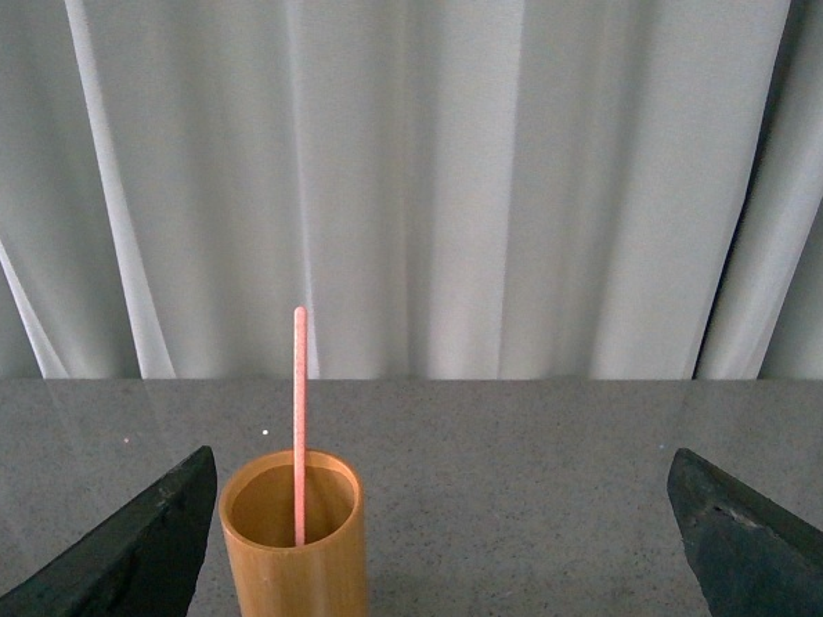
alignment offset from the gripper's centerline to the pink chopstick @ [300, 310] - 6.2 cm left and 8.5 cm down
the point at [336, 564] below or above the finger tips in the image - below
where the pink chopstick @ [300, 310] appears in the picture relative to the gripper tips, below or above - above
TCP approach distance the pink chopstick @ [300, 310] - 22.7 cm
